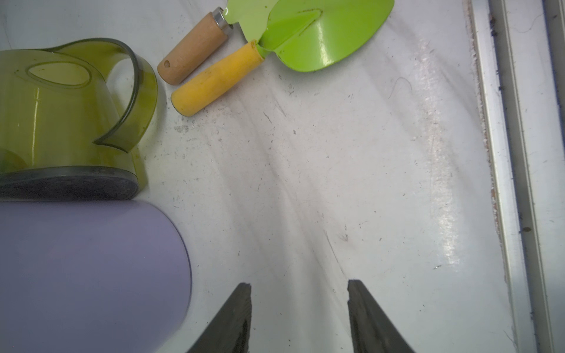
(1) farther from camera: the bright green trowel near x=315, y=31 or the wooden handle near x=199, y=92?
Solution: The more distant is the wooden handle.
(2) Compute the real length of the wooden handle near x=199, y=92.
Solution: About 90 mm, I think.
